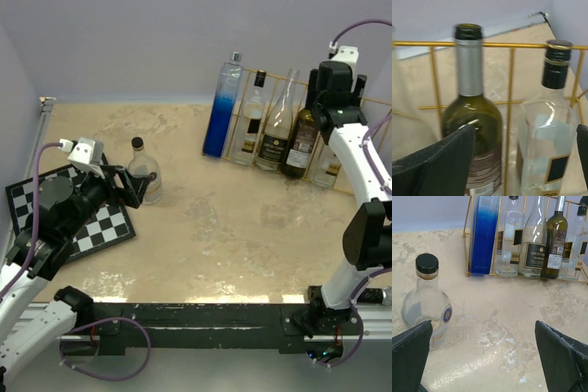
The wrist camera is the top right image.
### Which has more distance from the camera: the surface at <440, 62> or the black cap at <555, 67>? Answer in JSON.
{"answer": "surface at <440, 62>"}

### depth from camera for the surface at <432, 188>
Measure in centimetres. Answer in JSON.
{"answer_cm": 8.6}

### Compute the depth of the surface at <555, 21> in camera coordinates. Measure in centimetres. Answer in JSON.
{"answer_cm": 50.4}

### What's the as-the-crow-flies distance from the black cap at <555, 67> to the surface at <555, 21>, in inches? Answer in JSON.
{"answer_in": 13.3}

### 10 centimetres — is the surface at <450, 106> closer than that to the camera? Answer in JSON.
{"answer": false}

